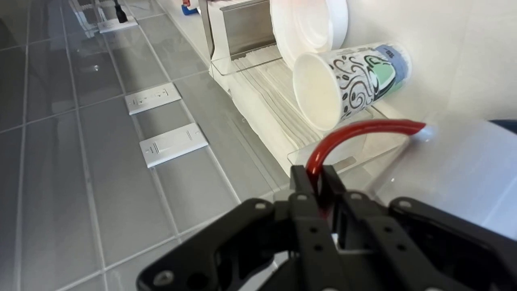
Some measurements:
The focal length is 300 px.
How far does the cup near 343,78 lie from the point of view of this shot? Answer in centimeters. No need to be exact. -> 29 centimeters.
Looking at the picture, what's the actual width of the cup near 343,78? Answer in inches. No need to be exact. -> 3 inches.
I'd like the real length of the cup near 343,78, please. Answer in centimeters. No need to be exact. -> 13 centimeters.
